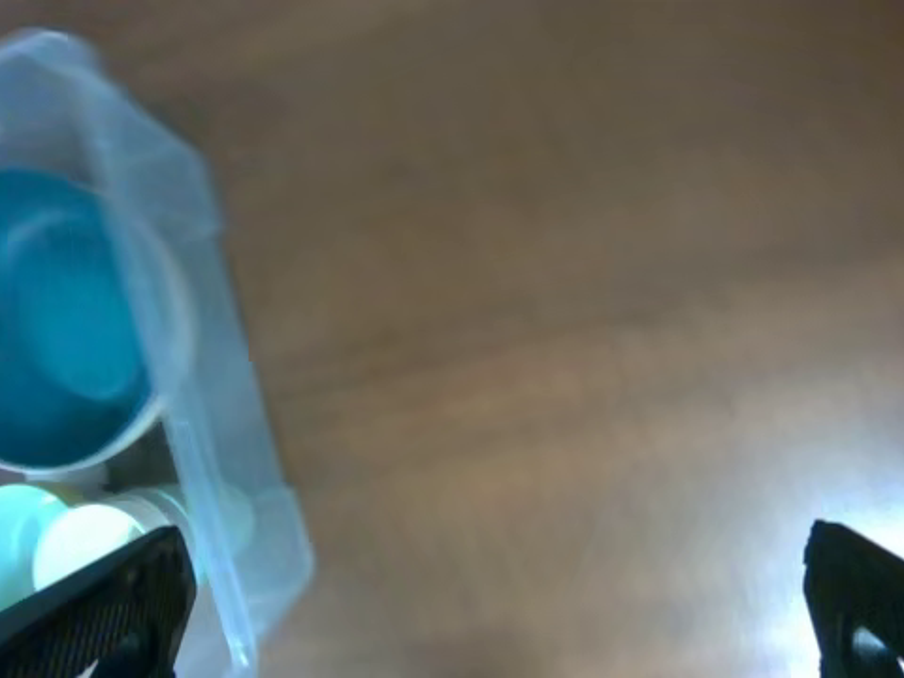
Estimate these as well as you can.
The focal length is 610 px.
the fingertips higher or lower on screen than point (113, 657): Higher.
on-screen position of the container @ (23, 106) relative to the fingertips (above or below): Above.
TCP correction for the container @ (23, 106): Left: 288 mm, up: 46 mm.
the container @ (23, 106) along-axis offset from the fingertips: 326 mm.
